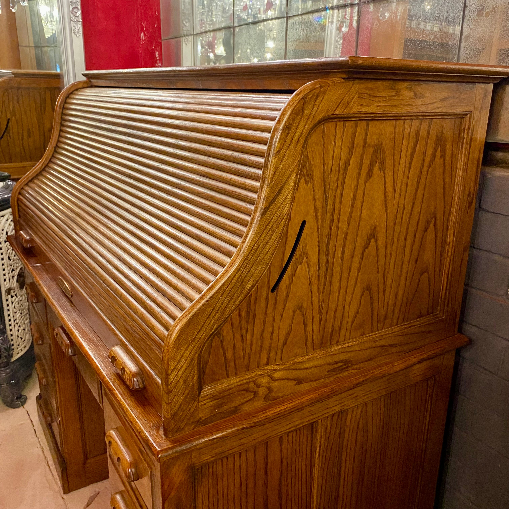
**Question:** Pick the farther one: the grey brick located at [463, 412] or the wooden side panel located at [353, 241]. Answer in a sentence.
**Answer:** Ranking the grey brick located at [463, 412] and the wooden side panel located at [353, 241] by depth, the farther comes out as the grey brick.

